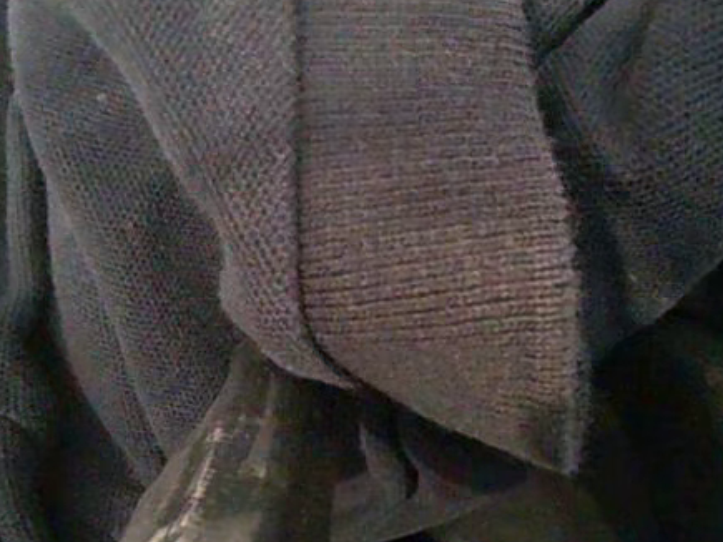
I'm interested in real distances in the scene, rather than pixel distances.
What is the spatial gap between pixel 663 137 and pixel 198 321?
61 mm

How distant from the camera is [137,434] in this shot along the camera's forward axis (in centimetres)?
9.9

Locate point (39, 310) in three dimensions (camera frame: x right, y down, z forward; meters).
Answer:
(-0.045, 0.005, 0.099)

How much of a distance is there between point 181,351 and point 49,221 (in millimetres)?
26

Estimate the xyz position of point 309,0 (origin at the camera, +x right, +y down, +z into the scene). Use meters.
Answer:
(-0.005, -0.025, 0.063)

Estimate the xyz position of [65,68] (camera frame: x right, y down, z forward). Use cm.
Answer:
(-3.3, -2.3, 8.1)

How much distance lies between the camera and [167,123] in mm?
67

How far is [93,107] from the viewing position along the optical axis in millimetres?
82

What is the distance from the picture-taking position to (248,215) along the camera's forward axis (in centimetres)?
6.6

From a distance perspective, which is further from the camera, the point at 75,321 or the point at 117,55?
the point at 75,321

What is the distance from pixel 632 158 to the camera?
0.06 metres

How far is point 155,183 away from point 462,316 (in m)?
0.04

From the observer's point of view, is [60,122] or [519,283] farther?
[60,122]

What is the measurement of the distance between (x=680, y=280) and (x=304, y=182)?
39mm

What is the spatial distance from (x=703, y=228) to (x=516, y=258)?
0.02m

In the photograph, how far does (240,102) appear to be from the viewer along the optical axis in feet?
0.21

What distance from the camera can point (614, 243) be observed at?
68 millimetres

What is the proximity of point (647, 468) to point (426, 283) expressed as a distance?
42 millimetres

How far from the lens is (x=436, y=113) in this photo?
0.06 meters

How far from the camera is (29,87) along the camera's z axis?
83 mm

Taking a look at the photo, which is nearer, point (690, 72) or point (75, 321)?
point (690, 72)
